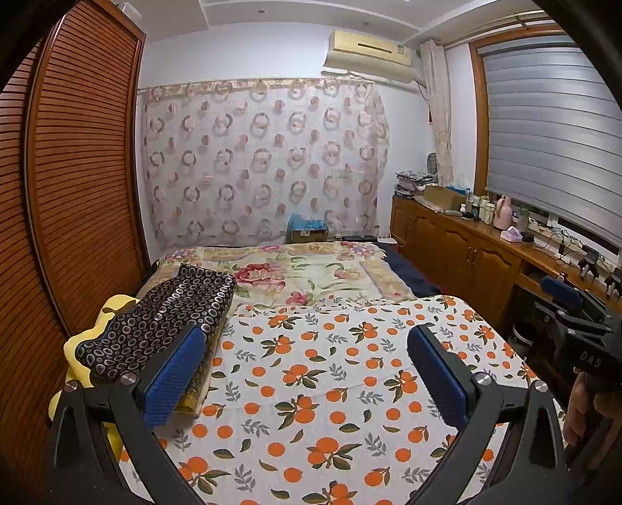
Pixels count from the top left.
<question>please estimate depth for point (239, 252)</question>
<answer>1.36 m.</answer>
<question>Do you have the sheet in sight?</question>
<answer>Yes.</answer>
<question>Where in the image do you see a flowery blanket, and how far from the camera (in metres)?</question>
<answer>(311, 272), 1.15 m</answer>
